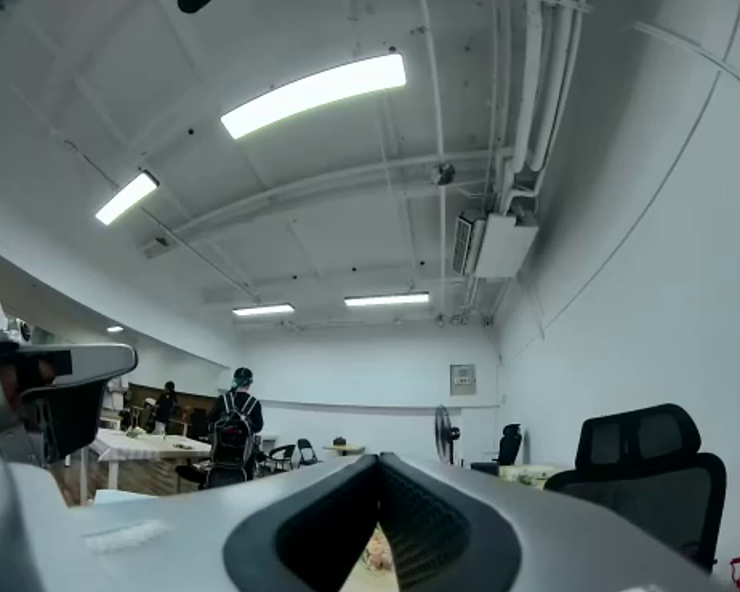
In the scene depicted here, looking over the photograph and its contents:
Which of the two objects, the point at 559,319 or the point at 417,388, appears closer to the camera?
the point at 559,319

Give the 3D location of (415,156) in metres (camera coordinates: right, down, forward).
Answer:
(0.456, -1.457, 2.352)

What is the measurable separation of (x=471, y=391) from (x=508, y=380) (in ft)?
2.461

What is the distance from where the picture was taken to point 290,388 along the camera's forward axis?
15.539 feet

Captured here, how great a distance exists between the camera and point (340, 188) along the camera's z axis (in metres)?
2.711

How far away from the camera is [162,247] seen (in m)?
3.298

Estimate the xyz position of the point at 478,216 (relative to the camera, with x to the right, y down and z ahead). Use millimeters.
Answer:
(1041, -796, 2226)

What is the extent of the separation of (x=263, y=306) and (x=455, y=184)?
131.73 inches

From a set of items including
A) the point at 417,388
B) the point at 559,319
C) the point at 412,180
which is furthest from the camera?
the point at 417,388

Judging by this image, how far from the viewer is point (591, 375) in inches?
57.08

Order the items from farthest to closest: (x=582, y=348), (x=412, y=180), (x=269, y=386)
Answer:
(x=269, y=386) → (x=412, y=180) → (x=582, y=348)

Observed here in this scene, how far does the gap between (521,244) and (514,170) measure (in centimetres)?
96.4

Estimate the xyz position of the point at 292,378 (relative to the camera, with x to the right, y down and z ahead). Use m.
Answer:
(-1.678, 1.730, 4.827)

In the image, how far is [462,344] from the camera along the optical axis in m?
4.424

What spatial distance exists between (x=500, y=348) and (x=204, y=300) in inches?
241.00

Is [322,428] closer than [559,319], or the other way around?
[559,319]

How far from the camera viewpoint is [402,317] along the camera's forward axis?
4729 millimetres

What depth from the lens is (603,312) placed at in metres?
1.375

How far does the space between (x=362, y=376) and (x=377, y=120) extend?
4.083 meters

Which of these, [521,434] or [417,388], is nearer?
[521,434]

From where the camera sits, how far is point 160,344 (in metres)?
3.908

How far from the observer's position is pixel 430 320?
478.8 cm

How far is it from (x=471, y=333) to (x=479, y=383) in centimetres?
98.6
